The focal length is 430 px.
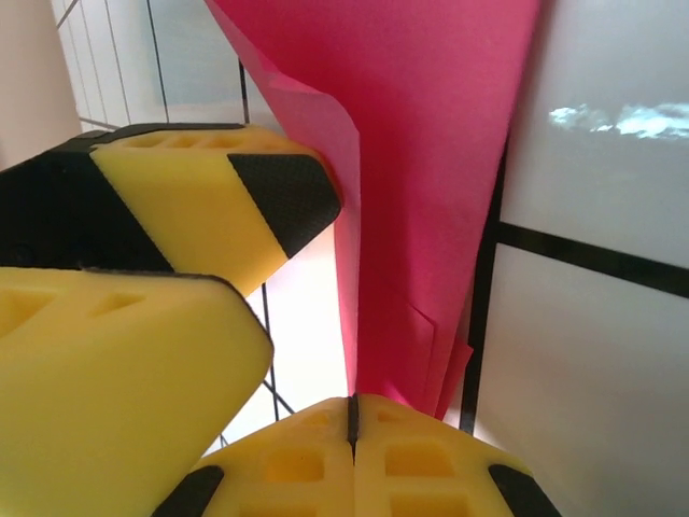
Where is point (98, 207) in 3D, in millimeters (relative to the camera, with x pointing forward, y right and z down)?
(112, -65, -15)

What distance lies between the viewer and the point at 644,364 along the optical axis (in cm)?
6.0

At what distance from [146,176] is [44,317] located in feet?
0.20

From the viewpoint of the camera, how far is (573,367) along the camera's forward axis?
0.07 metres

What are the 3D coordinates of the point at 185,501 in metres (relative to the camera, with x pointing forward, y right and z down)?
(0.055, -0.021, 0.031)

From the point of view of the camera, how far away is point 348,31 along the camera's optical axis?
0.09 metres

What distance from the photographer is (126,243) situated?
0.380ft

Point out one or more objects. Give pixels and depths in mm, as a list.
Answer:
- paper (431,162): 81 mm

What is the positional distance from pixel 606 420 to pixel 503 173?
0.141 feet

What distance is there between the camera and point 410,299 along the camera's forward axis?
0.10 metres

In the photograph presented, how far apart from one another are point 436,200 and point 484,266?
16 mm

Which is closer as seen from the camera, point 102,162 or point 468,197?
point 468,197

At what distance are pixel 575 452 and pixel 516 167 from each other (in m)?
0.05

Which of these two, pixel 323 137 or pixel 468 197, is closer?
pixel 468 197

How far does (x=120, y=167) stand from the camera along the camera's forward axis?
10.4 centimetres

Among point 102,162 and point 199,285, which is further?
point 102,162

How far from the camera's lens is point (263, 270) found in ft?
0.36

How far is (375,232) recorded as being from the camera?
0.323 ft
